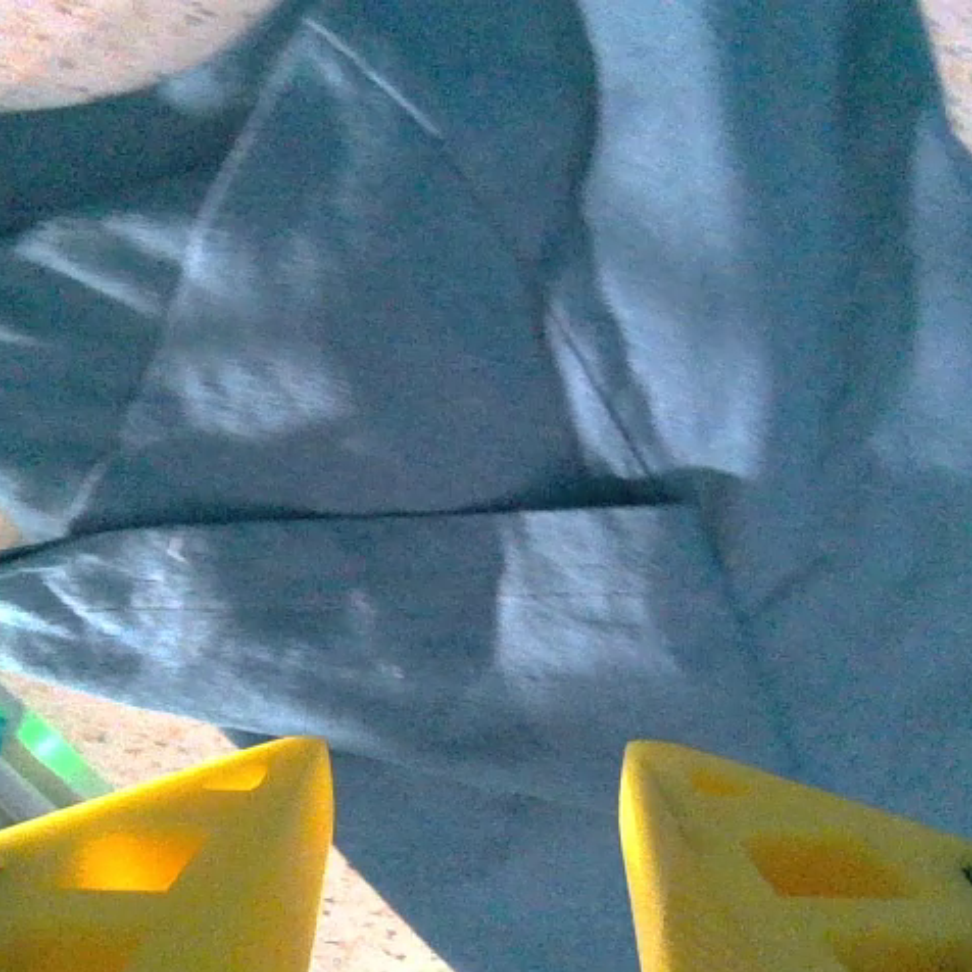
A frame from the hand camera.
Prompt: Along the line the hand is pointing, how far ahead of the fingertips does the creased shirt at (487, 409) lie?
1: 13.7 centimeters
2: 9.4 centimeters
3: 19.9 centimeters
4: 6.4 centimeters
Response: 2

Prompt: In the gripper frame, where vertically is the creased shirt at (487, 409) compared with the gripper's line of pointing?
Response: 1.0 centimeters up

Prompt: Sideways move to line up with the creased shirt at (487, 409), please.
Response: 0.2 centimeters right

